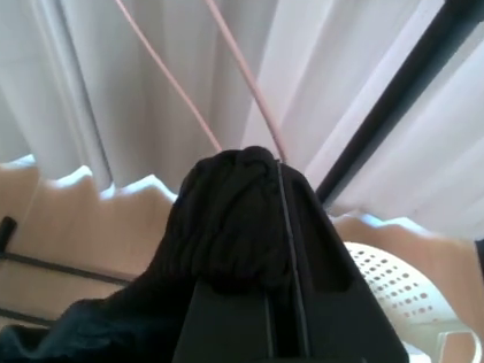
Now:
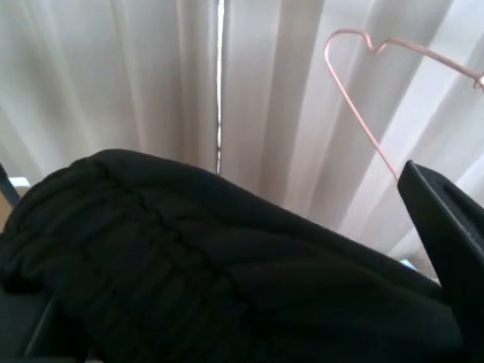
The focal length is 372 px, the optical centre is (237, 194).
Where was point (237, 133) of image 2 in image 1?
[115, 61]
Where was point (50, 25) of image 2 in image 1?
out of view
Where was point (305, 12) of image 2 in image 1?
out of view
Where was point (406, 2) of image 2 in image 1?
out of view
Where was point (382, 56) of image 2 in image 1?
out of view
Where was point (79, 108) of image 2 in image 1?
out of view
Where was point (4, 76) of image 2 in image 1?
out of view
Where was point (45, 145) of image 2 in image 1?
out of view
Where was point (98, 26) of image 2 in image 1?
out of view
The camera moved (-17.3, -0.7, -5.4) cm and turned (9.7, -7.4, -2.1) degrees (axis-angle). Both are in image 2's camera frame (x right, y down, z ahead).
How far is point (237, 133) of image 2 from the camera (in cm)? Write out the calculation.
In image 1: (115, 61)
Lens distortion: small
Without the rotation = (115, 61) rotated by (-9.7, 7.4, 2.1) degrees = (174, 128)
Shift in x = 174 - 237 = -63 px
Pixels from centre = 174 - 237 = -63 px
Depth = (focal length * move right - pixels from centre * move ahead) / shift = (372 * (-17.3) - (-63) * (-5.4)) / (-63) = (-6435.6 - 340.2) / (-63) = -6775.8 / (-63) = 107.6 cm
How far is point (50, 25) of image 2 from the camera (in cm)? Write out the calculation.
In image 1: out of view, so can't triangulate
Depth ~ 88.7 cm
